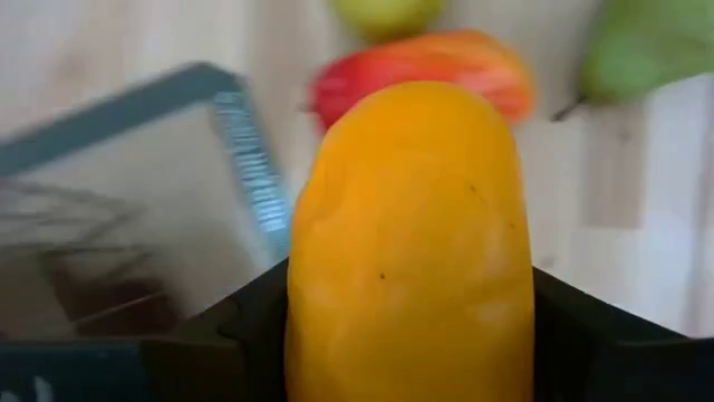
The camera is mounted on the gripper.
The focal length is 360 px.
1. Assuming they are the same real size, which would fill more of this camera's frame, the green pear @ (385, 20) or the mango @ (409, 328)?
the mango
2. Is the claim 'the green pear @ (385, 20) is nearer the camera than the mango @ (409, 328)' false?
yes
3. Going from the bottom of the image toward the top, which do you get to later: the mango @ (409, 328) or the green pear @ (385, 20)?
the green pear
